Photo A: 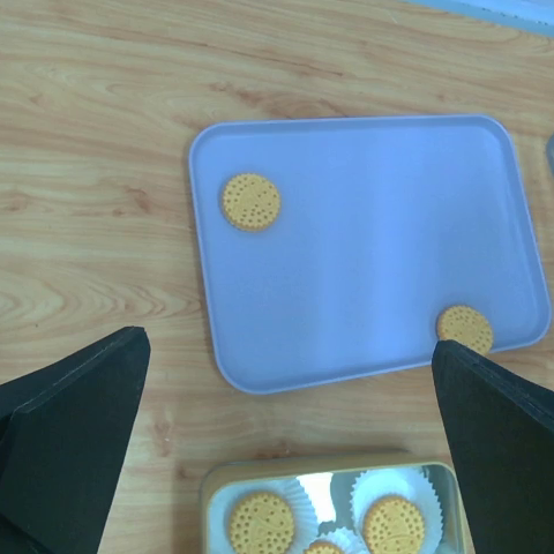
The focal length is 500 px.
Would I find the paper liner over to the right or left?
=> Right.
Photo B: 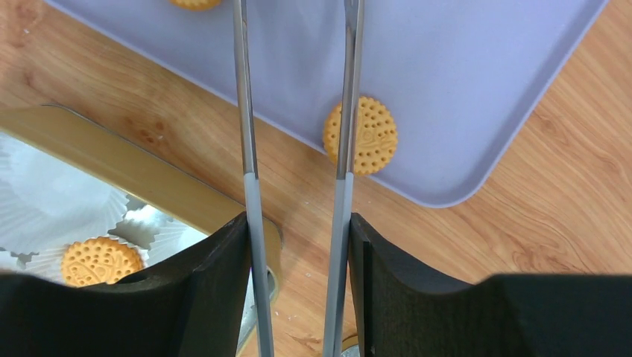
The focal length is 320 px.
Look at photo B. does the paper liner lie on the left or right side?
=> Left.
